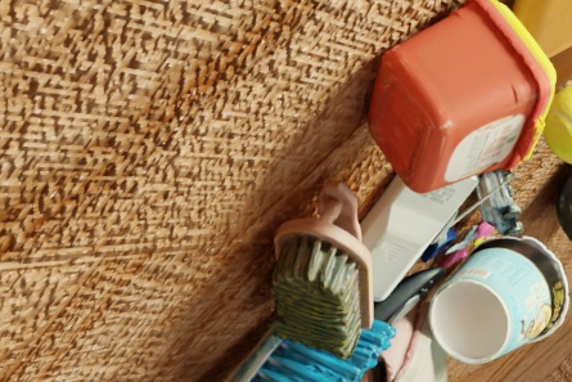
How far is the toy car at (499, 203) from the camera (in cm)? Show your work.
Opposite edges: (491, 171), (505, 235)
Physical span ≈ 5.5 cm
Span in pixels = √((505 - 491)² + (235 - 171)²) = 66 px
Focal length ≈ 1180 px
Depth = focal length · physical span / span in pixels = 1180 · 5.5 / 66 = 98.3 cm
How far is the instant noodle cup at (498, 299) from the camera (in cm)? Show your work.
Opposite edges: (428, 301), (568, 301)
Physical span ≈ 12.7 cm
Span in pixels = 568 - 428 = 140 px
Depth = focal length · physical span / span in pixels = 1180 · 12.7 / 140 = 107.0 cm
